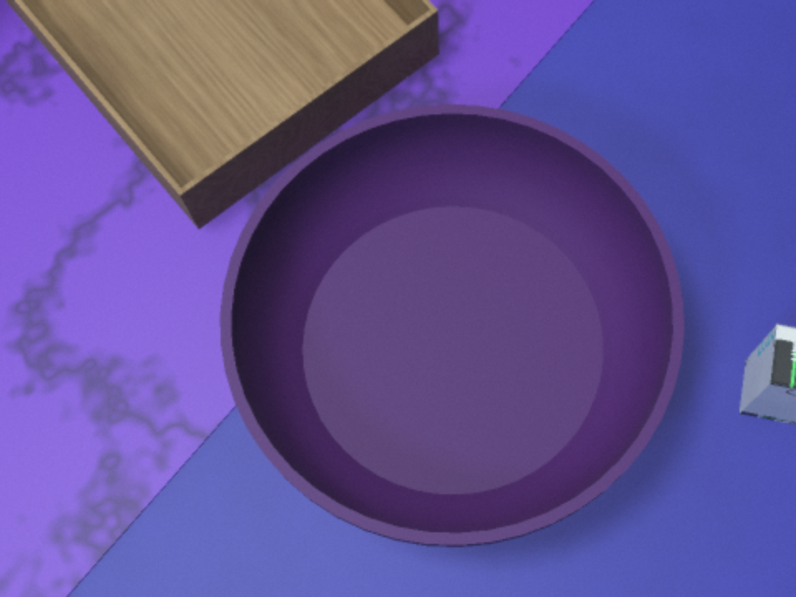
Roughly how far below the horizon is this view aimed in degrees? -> 71
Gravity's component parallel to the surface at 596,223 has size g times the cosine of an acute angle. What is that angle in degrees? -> 31
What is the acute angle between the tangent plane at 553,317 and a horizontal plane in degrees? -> 0
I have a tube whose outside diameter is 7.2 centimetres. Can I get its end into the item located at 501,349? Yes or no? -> yes
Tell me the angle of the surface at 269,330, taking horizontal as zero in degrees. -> 54
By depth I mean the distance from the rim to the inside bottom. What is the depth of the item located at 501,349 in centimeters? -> 3.7
